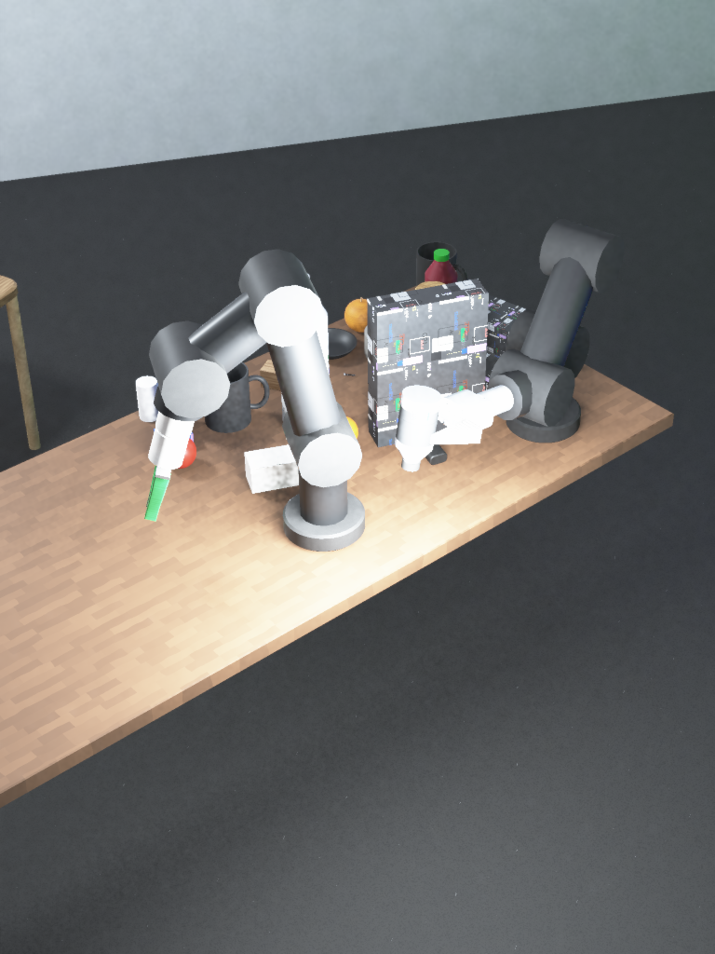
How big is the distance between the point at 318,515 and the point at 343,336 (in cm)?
63.1

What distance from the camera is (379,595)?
11.802 feet

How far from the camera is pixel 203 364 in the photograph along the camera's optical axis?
247.3cm

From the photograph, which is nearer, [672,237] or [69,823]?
[69,823]

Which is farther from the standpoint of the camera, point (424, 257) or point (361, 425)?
point (424, 257)

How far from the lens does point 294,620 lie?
2.60 meters

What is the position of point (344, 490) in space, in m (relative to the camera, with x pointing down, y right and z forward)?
(0.022, -0.022, 2.720)

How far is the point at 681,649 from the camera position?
135.69 inches

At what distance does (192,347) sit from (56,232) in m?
2.61

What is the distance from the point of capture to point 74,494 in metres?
2.88

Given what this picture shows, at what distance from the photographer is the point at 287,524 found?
2.75 metres

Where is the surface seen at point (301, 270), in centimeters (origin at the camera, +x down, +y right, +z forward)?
(-31.3, -8.5, 249.1)

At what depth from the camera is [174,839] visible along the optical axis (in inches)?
120.11

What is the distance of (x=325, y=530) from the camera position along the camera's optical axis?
2.73 m

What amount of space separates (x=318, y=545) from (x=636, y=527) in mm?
1265

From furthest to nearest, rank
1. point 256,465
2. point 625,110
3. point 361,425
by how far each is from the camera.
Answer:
point 625,110 → point 361,425 → point 256,465

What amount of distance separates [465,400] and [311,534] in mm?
337
